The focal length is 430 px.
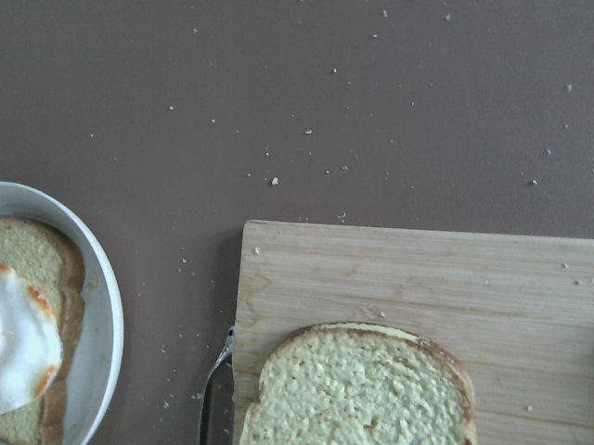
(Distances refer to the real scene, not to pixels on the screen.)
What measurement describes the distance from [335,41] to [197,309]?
183 millimetres

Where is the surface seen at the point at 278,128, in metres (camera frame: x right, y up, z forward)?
(-0.012, 0.057, 0.261)

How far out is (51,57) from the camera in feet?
1.027

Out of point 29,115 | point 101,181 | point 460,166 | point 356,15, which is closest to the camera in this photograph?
point 460,166

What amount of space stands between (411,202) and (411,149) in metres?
0.030

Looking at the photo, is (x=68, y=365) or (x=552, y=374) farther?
(x=68, y=365)

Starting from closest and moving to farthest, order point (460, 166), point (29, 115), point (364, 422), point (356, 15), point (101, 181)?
1. point (364, 422)
2. point (460, 166)
3. point (356, 15)
4. point (101, 181)
5. point (29, 115)

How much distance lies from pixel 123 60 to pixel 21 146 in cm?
10.0

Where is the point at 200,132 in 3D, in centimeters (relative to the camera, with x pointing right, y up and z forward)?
(-6.2, 5.7, 27.5)

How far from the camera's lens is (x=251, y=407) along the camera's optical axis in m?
0.202

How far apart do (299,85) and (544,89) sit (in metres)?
0.134

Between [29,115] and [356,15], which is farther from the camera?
[29,115]

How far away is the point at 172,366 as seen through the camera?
264 millimetres

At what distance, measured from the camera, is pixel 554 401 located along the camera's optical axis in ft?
0.634

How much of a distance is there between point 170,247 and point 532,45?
23.8 cm

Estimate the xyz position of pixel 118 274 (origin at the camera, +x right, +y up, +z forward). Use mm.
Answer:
(-117, -35, 280)

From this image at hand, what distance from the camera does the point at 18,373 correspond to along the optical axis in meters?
0.260

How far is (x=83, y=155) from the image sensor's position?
0.297 m

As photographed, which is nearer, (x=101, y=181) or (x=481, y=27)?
(x=481, y=27)

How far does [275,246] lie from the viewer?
0.763 ft

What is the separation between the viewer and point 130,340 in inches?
10.77

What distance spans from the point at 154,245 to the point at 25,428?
0.136 m

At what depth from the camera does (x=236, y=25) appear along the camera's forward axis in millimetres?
276
